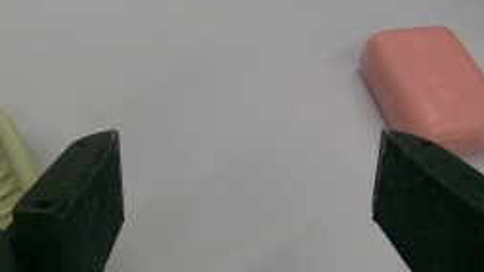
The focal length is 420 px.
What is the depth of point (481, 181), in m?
0.08
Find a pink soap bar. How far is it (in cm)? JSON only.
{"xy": [439, 100], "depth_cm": 21.0}
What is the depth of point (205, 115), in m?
0.24
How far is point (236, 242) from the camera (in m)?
0.20
